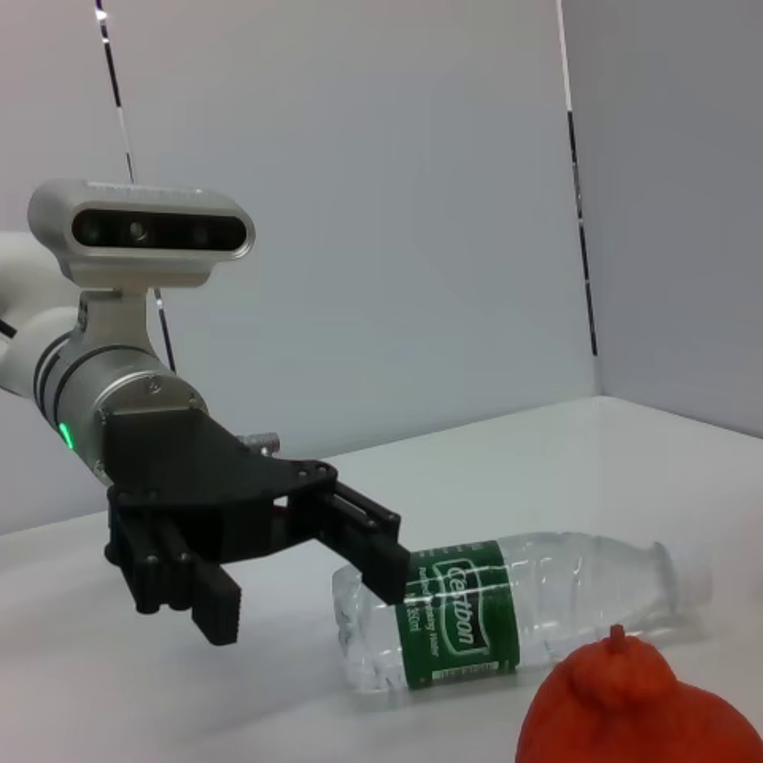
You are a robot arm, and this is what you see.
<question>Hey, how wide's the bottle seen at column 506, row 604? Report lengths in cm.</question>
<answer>Approximately 6.1 cm.</answer>
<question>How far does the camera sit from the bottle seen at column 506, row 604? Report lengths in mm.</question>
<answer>Its depth is about 442 mm.</answer>
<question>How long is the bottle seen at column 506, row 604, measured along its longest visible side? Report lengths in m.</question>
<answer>Probably 0.175 m.</answer>
